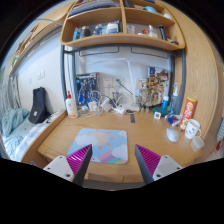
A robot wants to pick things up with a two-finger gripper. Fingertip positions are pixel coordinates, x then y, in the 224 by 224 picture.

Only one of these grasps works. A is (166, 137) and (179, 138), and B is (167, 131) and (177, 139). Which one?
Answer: A

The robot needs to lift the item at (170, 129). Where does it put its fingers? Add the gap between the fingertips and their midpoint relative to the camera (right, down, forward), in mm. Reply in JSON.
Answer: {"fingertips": [[166, 136], [178, 138]], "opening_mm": 85, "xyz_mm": [321, 137, 367]}

